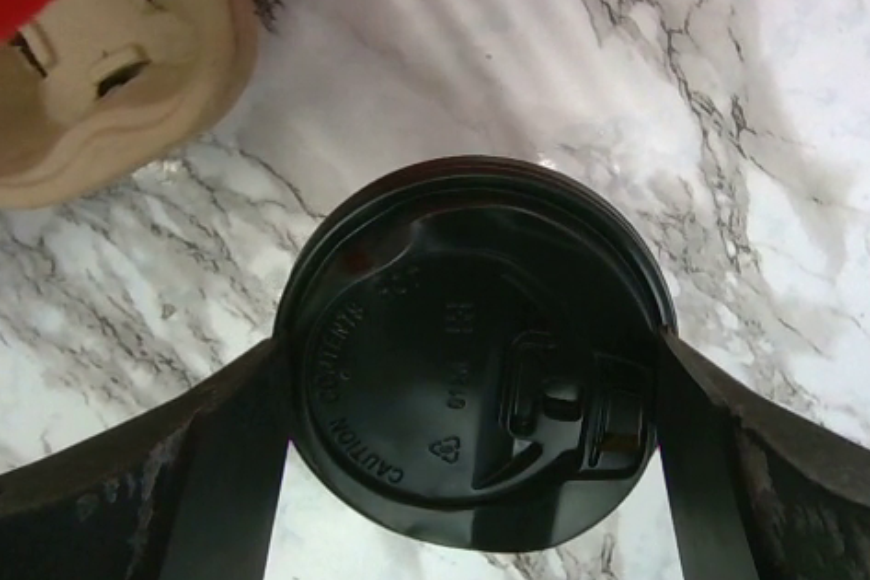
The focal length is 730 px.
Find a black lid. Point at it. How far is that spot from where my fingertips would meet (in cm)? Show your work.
Where the fingertips would meet: pixel (475, 351), depth ≈ 14.9 cm
Black lid: pixel (473, 312), depth ≈ 15.0 cm
Forward = object depth − fingertip depth = 15.0 − 14.9 = 0.1 cm
Right of the fingertips ≈ -0.1 cm
Down from the fingertips ≈ -0.8 cm
Total distance = √(forward² + right² + down²) = √(0.1² + (-0.1)² + (-0.8)²) = 0.8 cm
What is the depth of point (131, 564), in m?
0.08
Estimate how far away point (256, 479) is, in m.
0.12
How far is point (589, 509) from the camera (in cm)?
16.1
